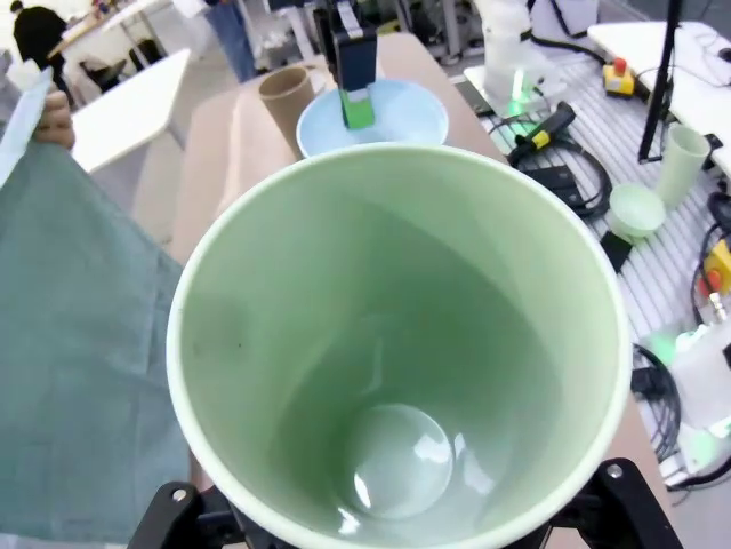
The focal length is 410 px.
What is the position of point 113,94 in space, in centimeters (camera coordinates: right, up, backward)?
(-95.9, 71.1, -126.9)

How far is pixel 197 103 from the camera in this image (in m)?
2.741

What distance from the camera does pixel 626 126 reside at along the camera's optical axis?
800mm

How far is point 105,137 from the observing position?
41.98 inches

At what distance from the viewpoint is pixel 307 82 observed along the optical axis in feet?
1.927

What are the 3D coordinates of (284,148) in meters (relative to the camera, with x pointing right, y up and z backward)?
(-0.152, 0.251, -0.749)

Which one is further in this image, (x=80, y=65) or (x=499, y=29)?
(x=80, y=65)

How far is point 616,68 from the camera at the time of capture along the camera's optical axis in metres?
0.796

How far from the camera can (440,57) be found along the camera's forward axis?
2.325 meters

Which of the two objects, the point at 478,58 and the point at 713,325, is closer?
the point at 713,325

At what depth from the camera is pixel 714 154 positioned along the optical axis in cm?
62.8

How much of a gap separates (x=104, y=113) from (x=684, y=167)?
1662 mm

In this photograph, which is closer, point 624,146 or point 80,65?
point 624,146

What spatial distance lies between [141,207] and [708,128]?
257.3 centimetres

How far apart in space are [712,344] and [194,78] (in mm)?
3691

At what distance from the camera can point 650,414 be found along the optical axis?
48.7cm

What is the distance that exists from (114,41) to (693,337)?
14.423 ft

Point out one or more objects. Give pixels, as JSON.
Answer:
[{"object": "pale green tumbler", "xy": [400, 343]}]
